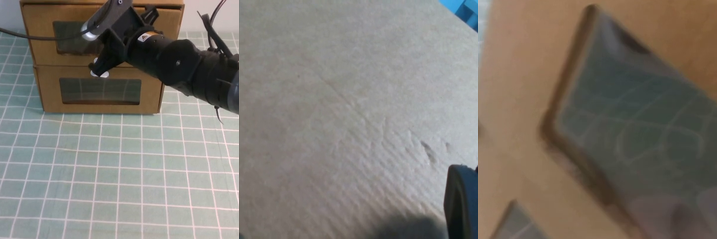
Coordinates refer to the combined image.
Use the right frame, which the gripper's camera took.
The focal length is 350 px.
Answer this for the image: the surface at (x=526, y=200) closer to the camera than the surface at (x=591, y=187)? no
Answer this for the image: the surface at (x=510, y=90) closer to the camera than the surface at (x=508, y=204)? yes
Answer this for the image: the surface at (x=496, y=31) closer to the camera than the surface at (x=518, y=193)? yes
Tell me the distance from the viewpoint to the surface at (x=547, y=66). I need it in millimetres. 163
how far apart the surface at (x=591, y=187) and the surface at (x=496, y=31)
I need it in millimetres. 88
